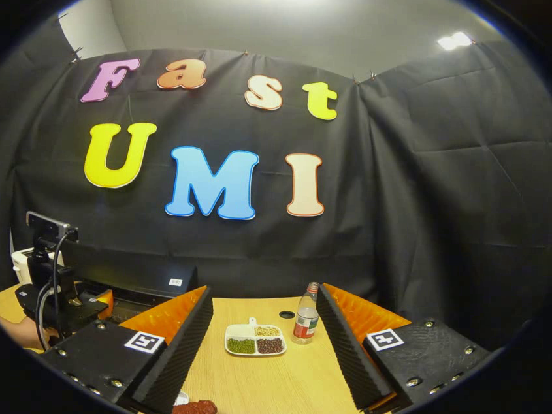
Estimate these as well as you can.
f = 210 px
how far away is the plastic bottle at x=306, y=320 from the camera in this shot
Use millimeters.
445mm
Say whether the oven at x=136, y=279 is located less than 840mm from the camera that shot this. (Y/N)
Y
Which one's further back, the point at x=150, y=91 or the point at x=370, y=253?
the point at x=370, y=253
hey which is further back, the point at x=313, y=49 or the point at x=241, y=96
the point at x=313, y=49
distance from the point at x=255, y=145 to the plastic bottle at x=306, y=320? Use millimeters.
712mm
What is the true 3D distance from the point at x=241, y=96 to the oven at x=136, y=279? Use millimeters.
867mm
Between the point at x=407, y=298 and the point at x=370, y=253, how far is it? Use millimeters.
322mm
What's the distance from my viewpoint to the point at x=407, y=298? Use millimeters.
686mm
